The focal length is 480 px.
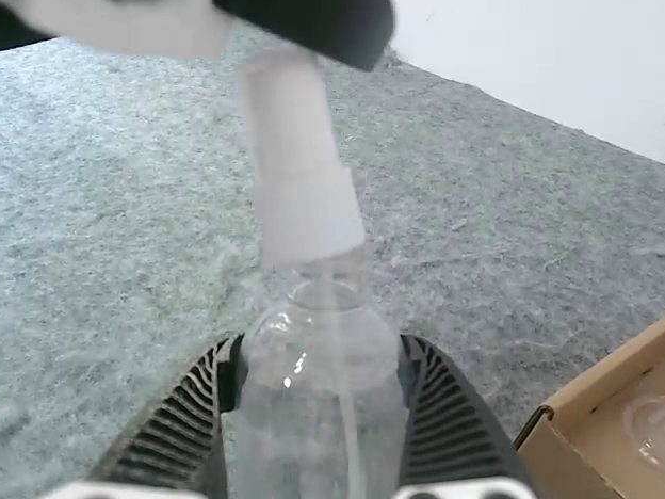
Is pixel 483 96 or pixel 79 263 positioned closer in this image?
pixel 79 263

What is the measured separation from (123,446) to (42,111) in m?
0.411

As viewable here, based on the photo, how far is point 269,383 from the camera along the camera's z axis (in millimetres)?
118

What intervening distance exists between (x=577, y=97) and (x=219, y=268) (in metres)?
0.335

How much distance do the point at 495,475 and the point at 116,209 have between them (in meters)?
0.302

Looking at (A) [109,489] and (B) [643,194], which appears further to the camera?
(B) [643,194]

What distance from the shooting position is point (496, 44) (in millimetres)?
448

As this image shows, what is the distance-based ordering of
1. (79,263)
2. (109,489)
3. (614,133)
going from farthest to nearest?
1. (614,133)
2. (79,263)
3. (109,489)

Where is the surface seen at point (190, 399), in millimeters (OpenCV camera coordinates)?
(-29, 31, 99)

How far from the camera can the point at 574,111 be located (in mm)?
420

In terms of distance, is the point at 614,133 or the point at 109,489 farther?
the point at 614,133

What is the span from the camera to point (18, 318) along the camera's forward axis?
0.260 meters

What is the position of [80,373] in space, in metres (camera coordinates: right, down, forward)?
(-0.124, 0.061, 0.238)

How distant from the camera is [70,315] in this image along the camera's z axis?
26.2 centimetres

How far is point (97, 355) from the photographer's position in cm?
24.5

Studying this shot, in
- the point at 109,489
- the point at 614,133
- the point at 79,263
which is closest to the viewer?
the point at 109,489

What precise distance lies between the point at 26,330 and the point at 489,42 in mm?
433

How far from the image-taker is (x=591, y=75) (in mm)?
403

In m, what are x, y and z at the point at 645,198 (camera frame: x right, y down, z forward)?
(0.226, -0.037, 0.353)

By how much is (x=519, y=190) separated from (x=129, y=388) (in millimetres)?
286

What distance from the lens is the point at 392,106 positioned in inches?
17.21

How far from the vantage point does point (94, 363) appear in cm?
24.2

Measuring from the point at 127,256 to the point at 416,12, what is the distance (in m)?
0.374
